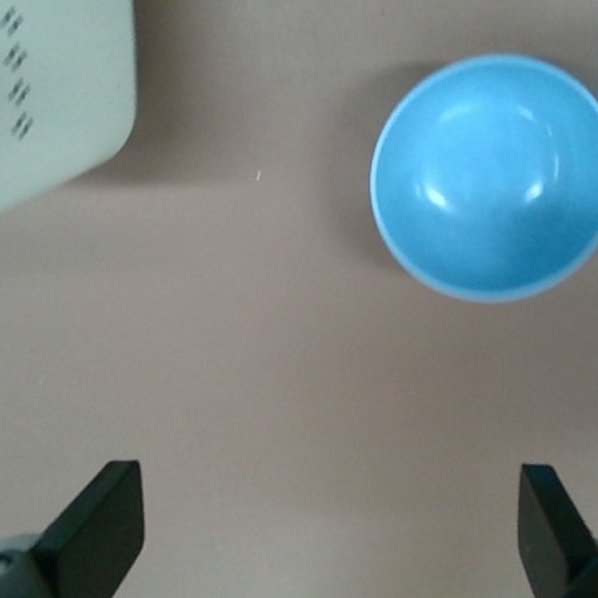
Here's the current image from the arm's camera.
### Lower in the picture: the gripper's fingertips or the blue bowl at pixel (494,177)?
The gripper's fingertips.

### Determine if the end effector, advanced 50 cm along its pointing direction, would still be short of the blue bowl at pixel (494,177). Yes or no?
No.

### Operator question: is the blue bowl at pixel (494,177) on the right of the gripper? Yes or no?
Yes.

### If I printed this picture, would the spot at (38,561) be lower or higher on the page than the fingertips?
Lower.

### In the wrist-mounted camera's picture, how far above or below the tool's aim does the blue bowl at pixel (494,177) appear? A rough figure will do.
Up 9 cm.

